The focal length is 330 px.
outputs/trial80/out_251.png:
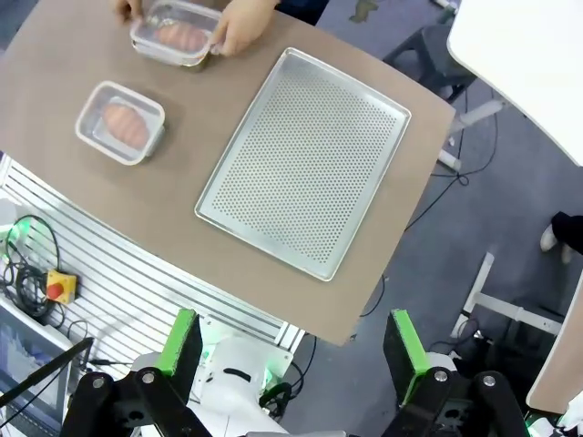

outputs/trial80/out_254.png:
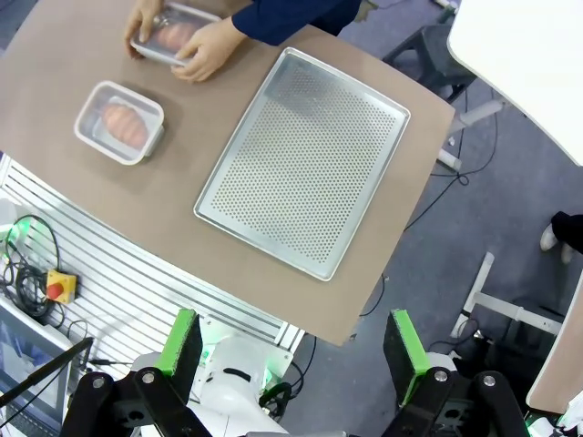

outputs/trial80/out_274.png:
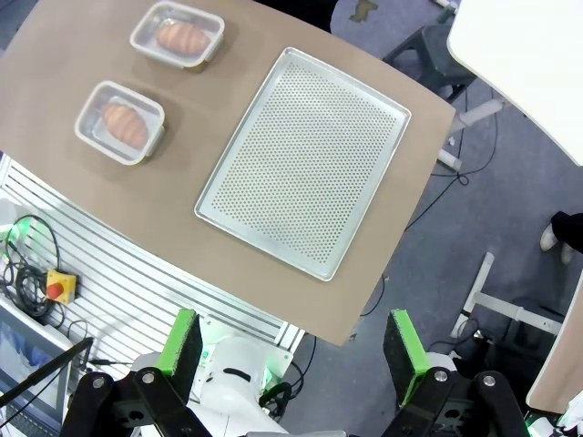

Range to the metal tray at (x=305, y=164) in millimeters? About 650 mm
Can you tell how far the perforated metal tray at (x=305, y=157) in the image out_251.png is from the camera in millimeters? About 651 mm
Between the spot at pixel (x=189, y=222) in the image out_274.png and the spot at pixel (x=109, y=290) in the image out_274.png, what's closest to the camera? The spot at pixel (x=189, y=222) in the image out_274.png
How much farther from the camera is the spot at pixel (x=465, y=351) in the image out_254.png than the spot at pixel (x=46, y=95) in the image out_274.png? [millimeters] 1035 mm
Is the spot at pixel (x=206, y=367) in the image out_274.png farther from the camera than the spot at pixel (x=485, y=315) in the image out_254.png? No
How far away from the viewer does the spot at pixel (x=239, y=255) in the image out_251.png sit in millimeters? About 646 mm
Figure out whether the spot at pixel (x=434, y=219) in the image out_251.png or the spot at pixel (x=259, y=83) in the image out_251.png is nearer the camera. The spot at pixel (x=259, y=83) in the image out_251.png
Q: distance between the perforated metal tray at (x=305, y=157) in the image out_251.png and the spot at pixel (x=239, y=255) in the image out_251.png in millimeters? About 235 mm
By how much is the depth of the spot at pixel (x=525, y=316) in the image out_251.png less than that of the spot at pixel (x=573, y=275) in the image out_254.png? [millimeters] 597 mm
